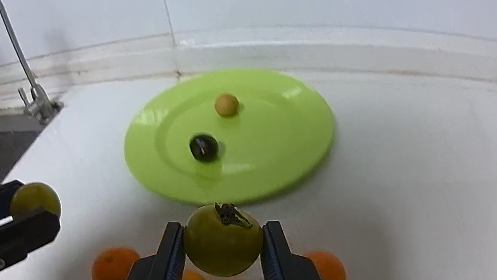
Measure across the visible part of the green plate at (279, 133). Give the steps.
Physical size ~ 21.6 cm
Edge pixels: (125, 139), (332, 133)
Size in the image = sqrt((332 - 125)**2 + (139 - 133)**2) = 207 px
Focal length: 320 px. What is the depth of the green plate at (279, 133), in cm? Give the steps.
Depth = focal length * physical size / size in the image = 320 * 21.6 / 207 = 33.4 cm
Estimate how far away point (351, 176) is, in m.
0.277
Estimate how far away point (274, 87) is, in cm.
38.0
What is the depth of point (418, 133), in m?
0.304
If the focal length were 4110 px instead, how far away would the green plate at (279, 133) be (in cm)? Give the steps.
Depth = focal length * physical size / size in the image = 4110 * 21.6 / 207 = 428.9 cm
